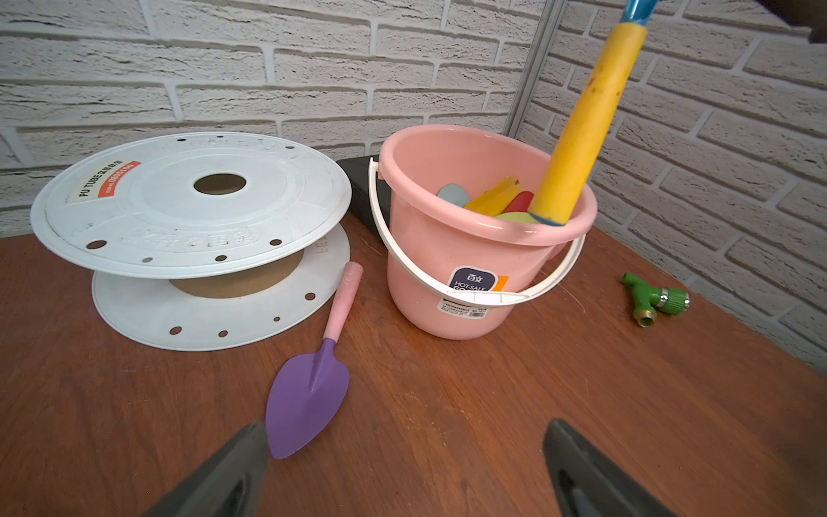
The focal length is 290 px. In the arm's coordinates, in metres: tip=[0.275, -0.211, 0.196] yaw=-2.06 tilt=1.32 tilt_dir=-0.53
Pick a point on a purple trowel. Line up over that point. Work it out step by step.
Purple trowel: pixel (308, 390)
Going straight down, the gripper lands: below the picture
Gap right in the picture ≈ -0.066 m
Gap up in the picture ≈ 0.098 m
Picture right, in the arm's axes = (cos(yaw), sin(yaw)) = (cos(-2.06), sin(-2.06)) = (-0.470, -0.883)
Picture up, in the arm's axes = (-sin(yaw), cos(yaw)) = (0.883, -0.470)
Move = gap right · picture right + gap up · picture up = -0.066 · (-0.470, -0.883) + 0.098 · (0.883, -0.470) = (0.118, 0.012) m
Goal = tip + move = (0.275, -0.211) + (0.118, 0.012) = (0.393, -0.199) m
Distance to move = √(0.118² + 0.012²) = 0.119 m
Lined up already (within 0.02 m)? 0.119 ≥ 0.02, so no
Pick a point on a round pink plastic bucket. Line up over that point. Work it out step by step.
Round pink plastic bucket: pixel (463, 259)
Going straight down, the gripper lands: below the picture
Gap right in the picture ≈ 0.059 m
Gap up in the picture ≈ 0.155 m
Picture right, in the arm's axes = (cos(yaw), sin(yaw)) = (cos(-2.06), sin(-2.06)) = (-0.470, -0.883)
Picture up, in the arm's axes = (-sin(yaw), cos(yaw)) = (0.883, -0.470)
Move = gap right · picture right + gap up · picture up = 0.059 · (-0.470, -0.883) + 0.155 · (0.883, -0.470) = (0.109, -0.125) m
Goal = tip + move = (0.275, -0.211) + (0.109, -0.125) = (0.384, -0.336) m
Distance to move = √(0.109² + (-0.125)²) = 0.166 m
Lined up already (within 0.02 m)? 0.166 ≥ 0.02, so no
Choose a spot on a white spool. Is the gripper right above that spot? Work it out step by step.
White spool: pixel (130, 214)
Going straight down, the gripper lands: below the picture
Gap right in the picture ≈ -0.252 m
Gap up in the picture ≈ 0.200 m
Picture right, in the arm's axes = (cos(yaw), sin(yaw)) = (cos(-2.06), sin(-2.06)) = (-0.470, -0.883)
Picture up, in the arm's axes = (-sin(yaw), cos(yaw)) = (0.883, -0.470)
Move = gap right · picture right + gap up · picture up = -0.252 · (-0.470, -0.883) + 0.200 · (0.883, -0.470) = (0.295, 0.129) m
Goal = tip + move = (0.275, -0.211) + (0.295, 0.129) = (0.570, -0.082) m
Distance to move = √(0.295² + 0.129²) = 0.322 m
Lined up (within 0.02 m)? 0.322 ≥ 0.02, so no
